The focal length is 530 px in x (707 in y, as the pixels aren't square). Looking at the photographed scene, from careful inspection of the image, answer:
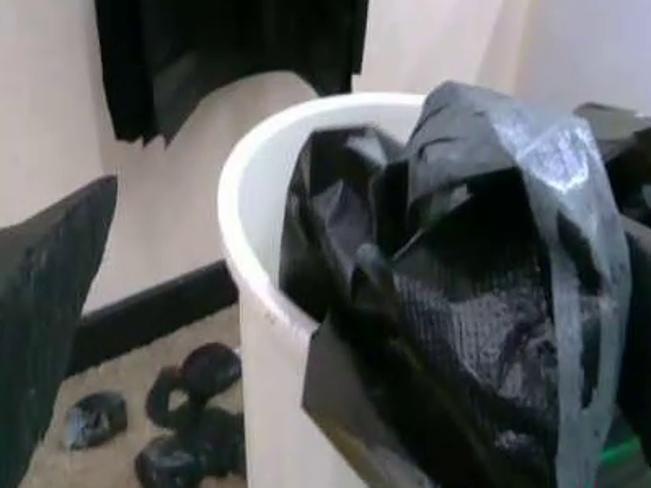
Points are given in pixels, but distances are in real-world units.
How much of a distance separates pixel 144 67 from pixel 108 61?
0.031 m

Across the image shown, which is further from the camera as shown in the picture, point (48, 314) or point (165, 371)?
point (165, 371)

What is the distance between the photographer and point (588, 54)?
31.64 inches

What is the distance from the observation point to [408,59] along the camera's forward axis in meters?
0.713

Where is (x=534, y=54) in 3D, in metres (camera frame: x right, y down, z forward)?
(0.337, -0.230, 0.869)

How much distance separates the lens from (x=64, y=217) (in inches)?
3.82

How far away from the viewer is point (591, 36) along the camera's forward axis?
0.796 m

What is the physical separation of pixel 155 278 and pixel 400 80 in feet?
1.231

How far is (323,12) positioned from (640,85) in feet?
1.625

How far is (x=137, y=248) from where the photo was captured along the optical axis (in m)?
0.549

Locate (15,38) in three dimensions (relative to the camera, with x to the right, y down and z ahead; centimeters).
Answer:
(-25.3, -12.6, 40.6)

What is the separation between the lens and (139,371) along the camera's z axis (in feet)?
1.839

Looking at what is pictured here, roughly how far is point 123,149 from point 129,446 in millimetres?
214

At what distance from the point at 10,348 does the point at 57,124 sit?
42.9 centimetres

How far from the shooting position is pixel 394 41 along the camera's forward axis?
686 millimetres

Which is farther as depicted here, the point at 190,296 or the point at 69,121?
the point at 190,296

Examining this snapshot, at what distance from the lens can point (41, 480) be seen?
1.514 feet

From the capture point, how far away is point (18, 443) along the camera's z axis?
82 mm

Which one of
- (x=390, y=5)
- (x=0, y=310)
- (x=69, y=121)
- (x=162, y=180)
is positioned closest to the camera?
(x=0, y=310)

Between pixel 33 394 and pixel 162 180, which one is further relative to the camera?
pixel 162 180

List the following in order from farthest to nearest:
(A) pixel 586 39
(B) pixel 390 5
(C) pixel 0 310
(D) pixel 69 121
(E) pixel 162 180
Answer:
1. (A) pixel 586 39
2. (B) pixel 390 5
3. (E) pixel 162 180
4. (D) pixel 69 121
5. (C) pixel 0 310

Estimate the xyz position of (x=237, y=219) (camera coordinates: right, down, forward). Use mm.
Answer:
(-45, -10, 273)

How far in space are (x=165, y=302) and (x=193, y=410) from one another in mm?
105
